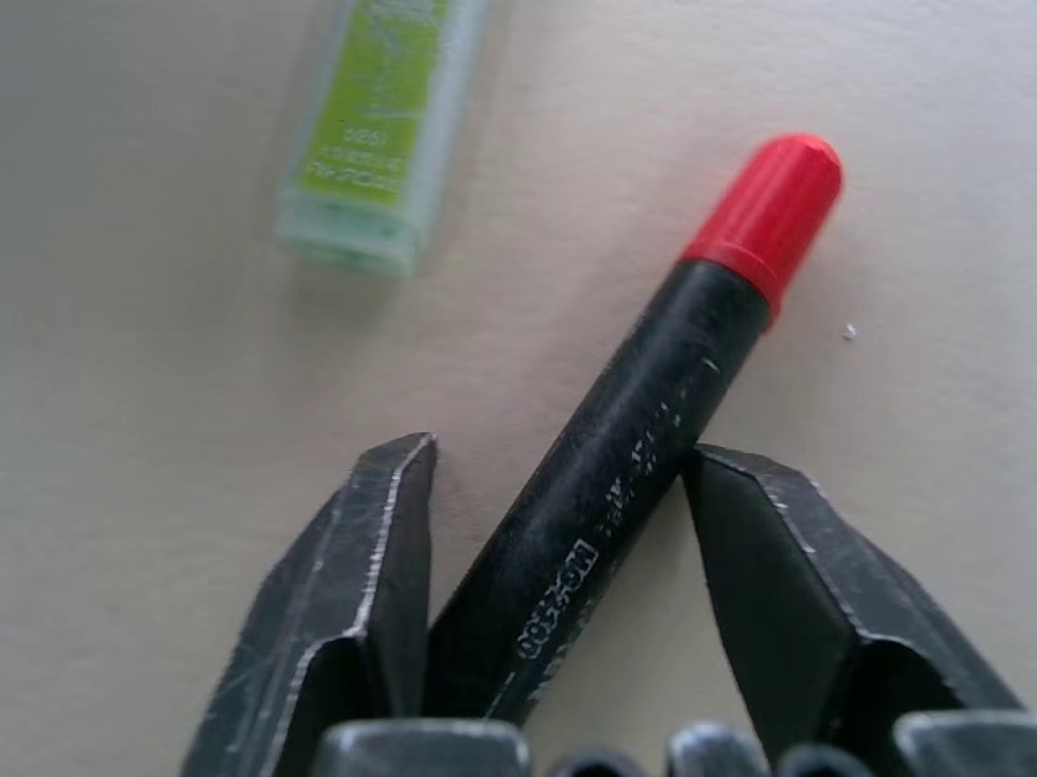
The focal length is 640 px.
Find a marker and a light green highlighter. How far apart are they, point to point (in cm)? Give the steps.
Marker: at (520, 607), depth ≈ 8.5 cm
Light green highlighter: at (362, 186), depth ≈ 10.2 cm
Gap in the image plane ≈ 6.7 cm
Depth gap = 10.2 - 8.5 = 1.7 cm
Distance = √(gap in the image plane² + depth gap²) = √(6.7² + 1.7²) = 6.9 cm
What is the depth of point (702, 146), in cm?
12.3
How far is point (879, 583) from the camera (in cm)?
6.2
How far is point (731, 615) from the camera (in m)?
0.08
